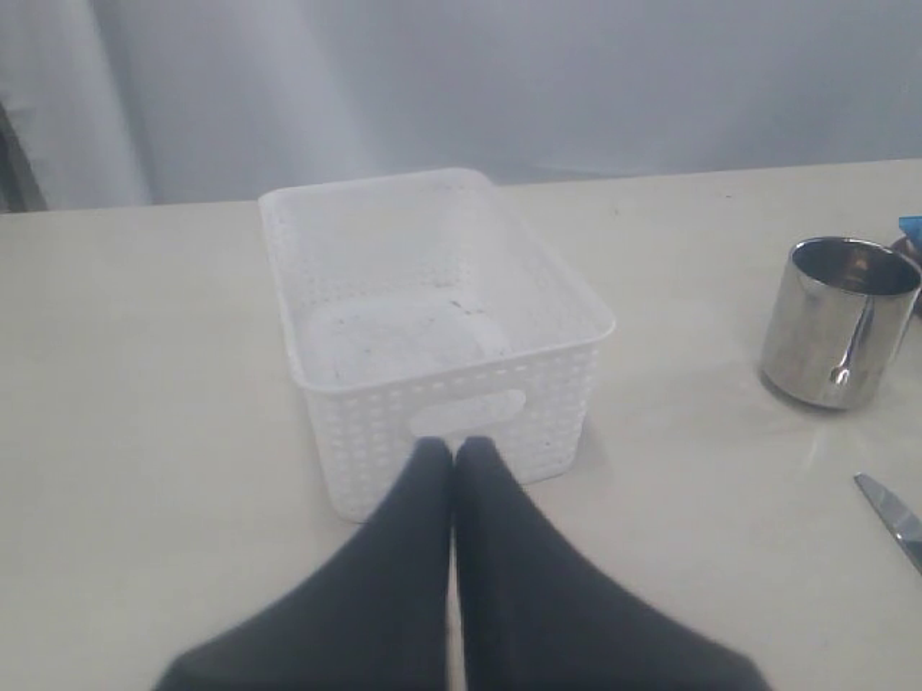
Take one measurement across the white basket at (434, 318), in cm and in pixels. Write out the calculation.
Real span ≈ 14.5 cm
Edges: (289, 362), (594, 292)
Span in pixels = sqrt((594 - 289)^2 + (362 - 292)^2) = 313 px
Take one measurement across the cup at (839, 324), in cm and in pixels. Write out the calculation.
Real span ≈ 9.8 cm
Edges: (815, 406), (864, 240)
Span in pixels = sqrt((864 - 815)^2 + (406 - 240)^2) = 173 px
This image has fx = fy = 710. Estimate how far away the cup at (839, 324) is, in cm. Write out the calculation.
Depth = focal length * real span / span in pixels = 710 * 9.8 / 173 = 40.2 cm
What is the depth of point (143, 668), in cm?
28.4
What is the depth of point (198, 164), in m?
0.803
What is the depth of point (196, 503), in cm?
35.6
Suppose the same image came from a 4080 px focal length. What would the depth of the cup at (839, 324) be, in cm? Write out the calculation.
Depth = focal length * real span / span in pixels = 4080 * 9.8 / 173 = 231.1 cm
